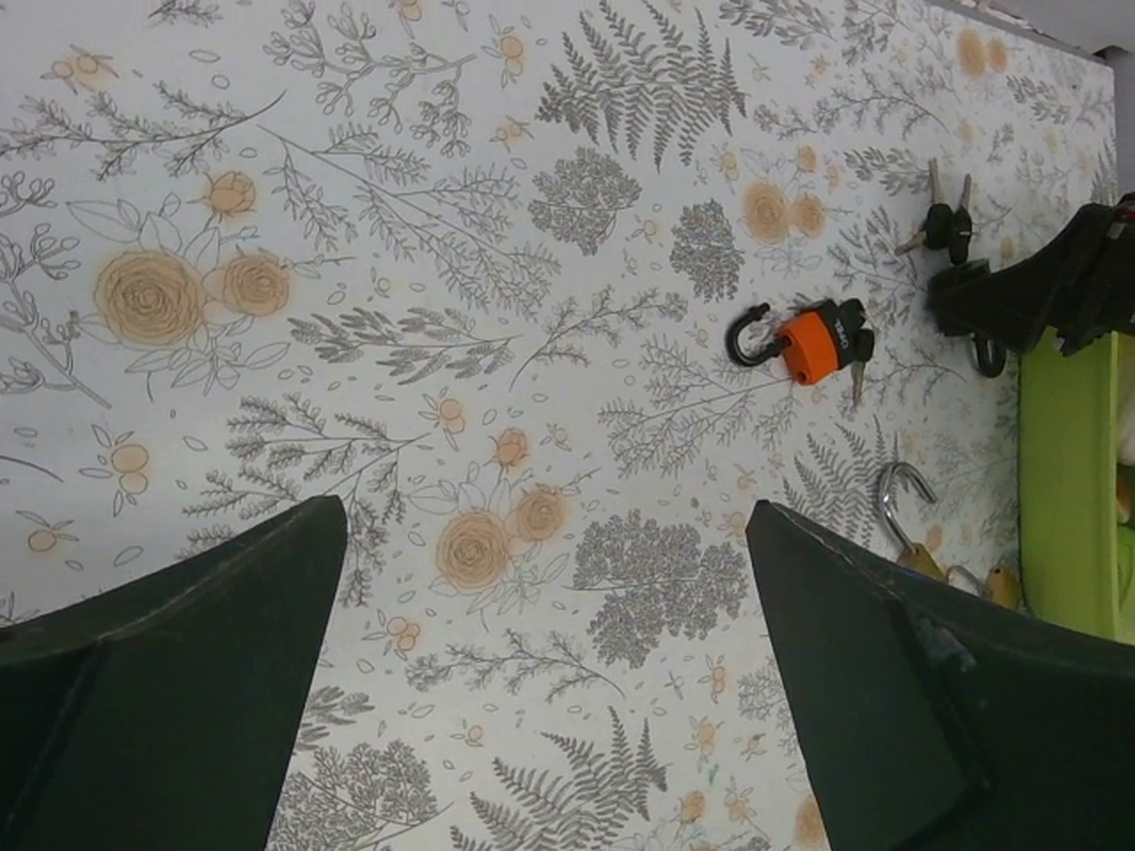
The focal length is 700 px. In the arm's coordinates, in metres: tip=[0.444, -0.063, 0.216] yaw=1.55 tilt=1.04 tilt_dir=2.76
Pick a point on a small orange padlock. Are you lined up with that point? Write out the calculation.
Small orange padlock: pixel (818, 337)
Spot straight below the gripper: (332, 491)
Error right in the image ~ 0.295 m
Error up in the image ~ 0.095 m
Image right, in the arm's axes = (cos(yaw), sin(yaw)) = (cos(1.55), sin(1.55)) = (0.021, 1.000)
Image up, in the arm's axes = (-sin(yaw), cos(yaw)) = (-1.000, 0.021)
Move = error right * image right + error up * image up = 0.295 * (0.021, 1.000) + 0.095 * (-1.000, 0.021) = (-0.089, 0.297) m
Target = tip + move = (0.444, -0.063) + (-0.089, 0.297) = (0.355, 0.234) m
Distance to move = sqrt((-0.089)**2 + 0.297**2) = 0.310 m
Lined up (within 0.02 m)? 0.310 >= 0.02, so no
